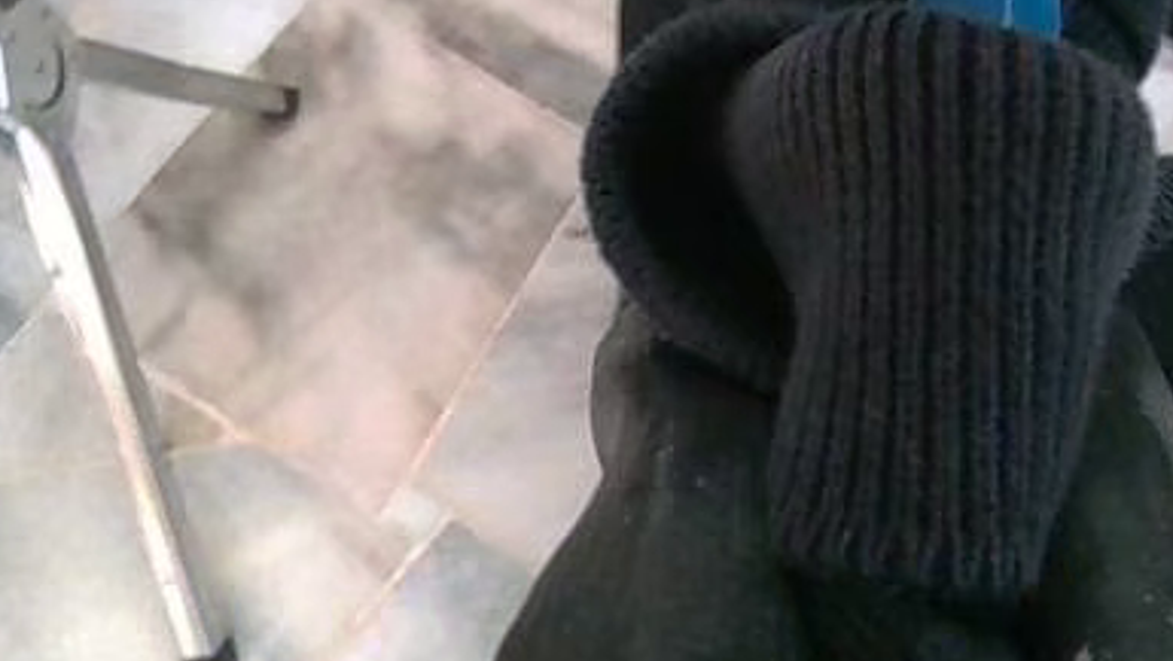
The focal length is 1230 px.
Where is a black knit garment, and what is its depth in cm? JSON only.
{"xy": [942, 172], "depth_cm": 5.9}
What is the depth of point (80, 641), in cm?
71.2
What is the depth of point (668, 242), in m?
0.07
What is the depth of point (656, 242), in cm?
7.4
